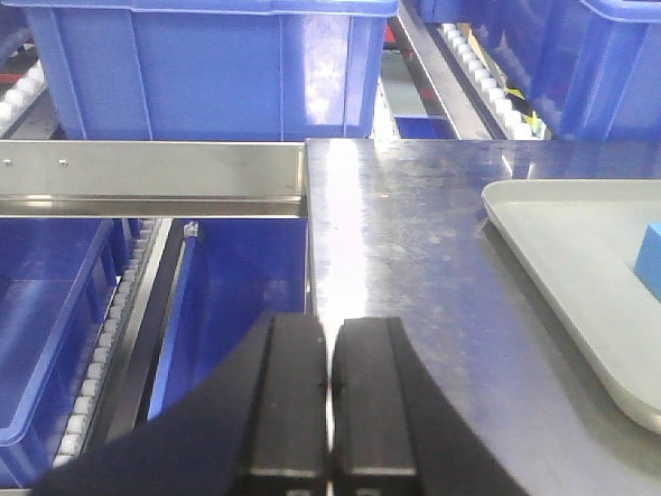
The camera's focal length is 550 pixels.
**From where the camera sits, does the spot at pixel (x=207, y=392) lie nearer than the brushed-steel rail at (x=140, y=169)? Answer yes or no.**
Yes

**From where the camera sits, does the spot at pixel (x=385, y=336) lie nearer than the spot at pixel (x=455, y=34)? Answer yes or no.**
Yes

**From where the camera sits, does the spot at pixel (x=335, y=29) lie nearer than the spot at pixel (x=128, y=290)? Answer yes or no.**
Yes

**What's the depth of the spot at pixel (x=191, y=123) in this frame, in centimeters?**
Maybe 56.0 centimetres.

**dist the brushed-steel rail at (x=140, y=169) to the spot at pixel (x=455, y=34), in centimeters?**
approx 54.0 centimetres

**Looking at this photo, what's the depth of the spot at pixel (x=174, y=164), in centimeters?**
Somewhere near 57.5 centimetres.

